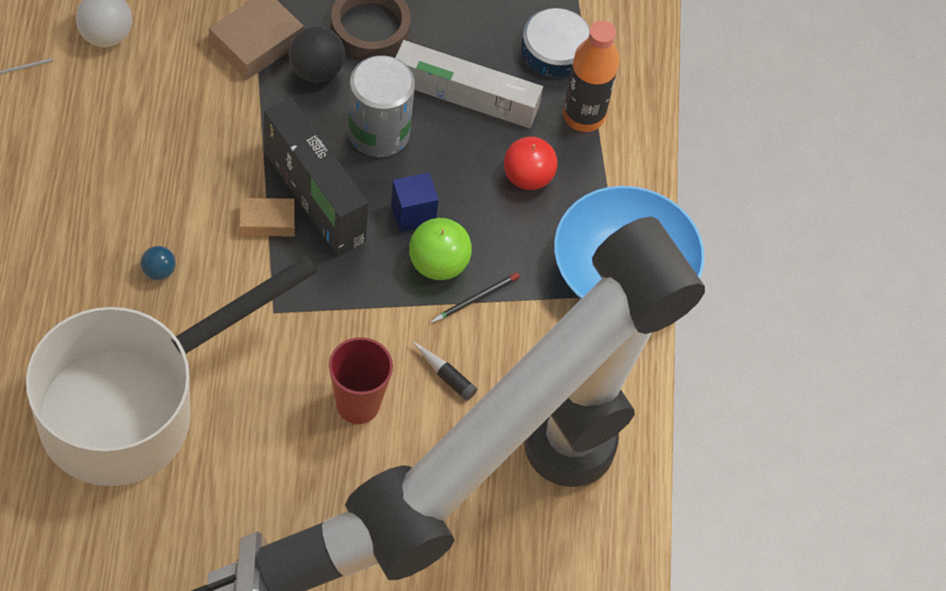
estimated depth of the block @ x=414, y=201 = 2.38 m
the marker @ x=449, y=374 observed depth = 2.32 m
the box @ x=471, y=84–the marker @ x=449, y=374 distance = 0.37 m
